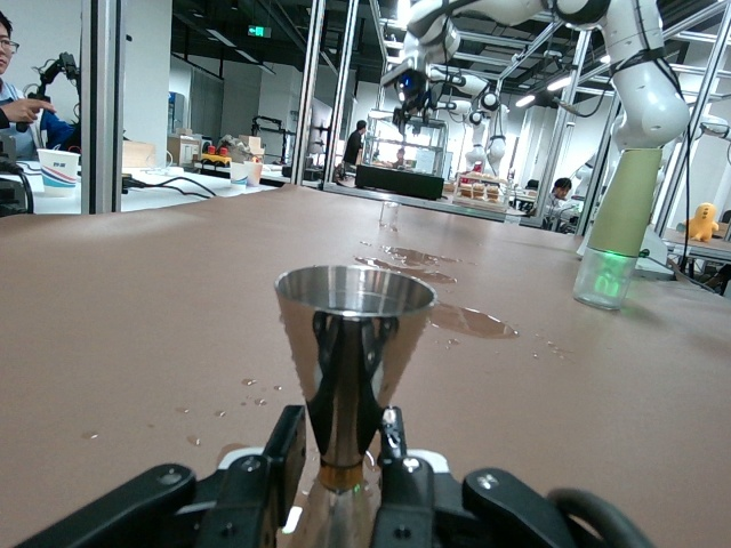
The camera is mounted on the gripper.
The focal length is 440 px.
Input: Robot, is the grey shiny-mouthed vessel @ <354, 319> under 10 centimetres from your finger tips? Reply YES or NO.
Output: YES
